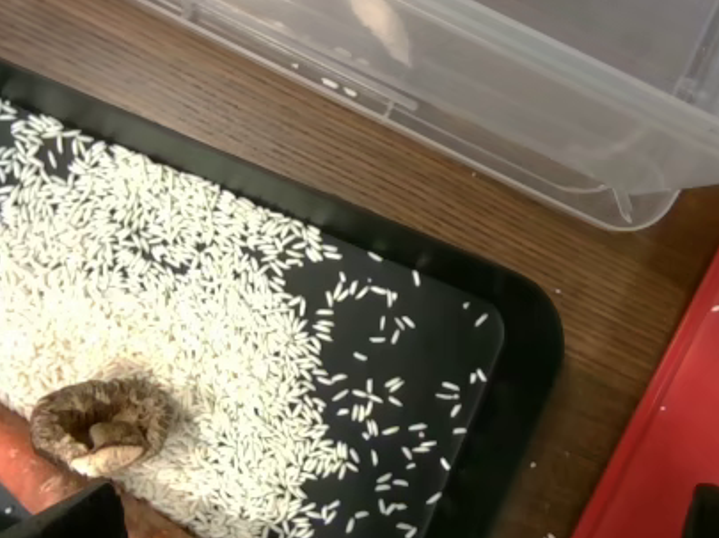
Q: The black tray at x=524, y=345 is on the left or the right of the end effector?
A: right
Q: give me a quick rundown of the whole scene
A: A black tray covered in scattered white rice-like grains sits on a brown wood-grain surface, with a brown, wrinkled ring-shaped item and a reddish item at the lower left. A clear plastic container is at the top and part of a red object shows on the right. Dark tips poke in at the bottom corners, probably the gripper.
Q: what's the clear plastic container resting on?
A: It's resting on the brown wood-grain surface.
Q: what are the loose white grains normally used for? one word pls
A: Eating
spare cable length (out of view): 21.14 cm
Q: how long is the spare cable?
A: 21.14 cm
